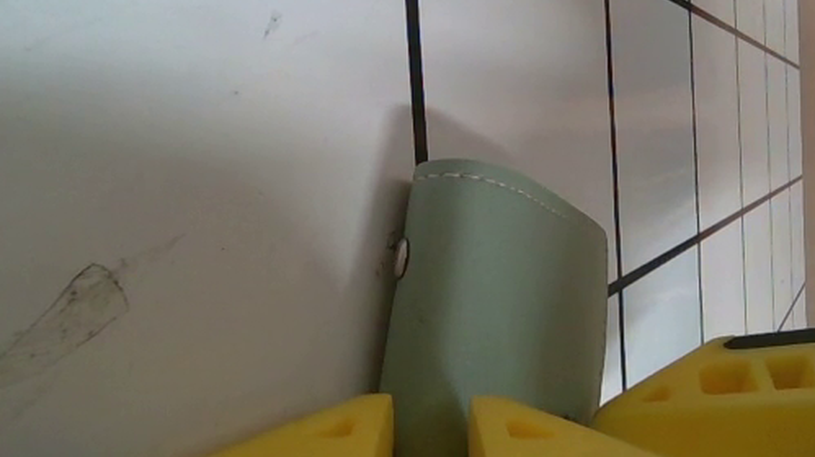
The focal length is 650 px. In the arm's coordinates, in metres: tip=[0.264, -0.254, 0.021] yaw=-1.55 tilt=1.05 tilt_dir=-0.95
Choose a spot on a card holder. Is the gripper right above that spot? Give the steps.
Card holder: at (500, 284)
Where the gripper would land: (428, 424)
Offset right in the picture ≈ 0.014 m
Offset up in the picture ≈ 0.019 m
Picture right, in the arm's axes = (cos(yaw), sin(yaw)) = (cos(-1.55), sin(-1.55)) = (0.021, -1.000)
Picture up, in the arm's axes = (-sin(yaw), cos(yaw)) = (1.000, 0.021)
Move = offset right × picture right + offset up × picture up = 0.014 × (0.021, -1.000) + 0.019 × (1.000, 0.021) = (0.019, -0.014) m
New position = tip + move = (0.264, -0.254) + (0.019, -0.014) = (0.283, -0.268) m
Length of the move = √(0.019² + (-0.014)²) = 0.024 m
Lined up (within 0.02 m)? 0.024 ≥ 0.02, so no
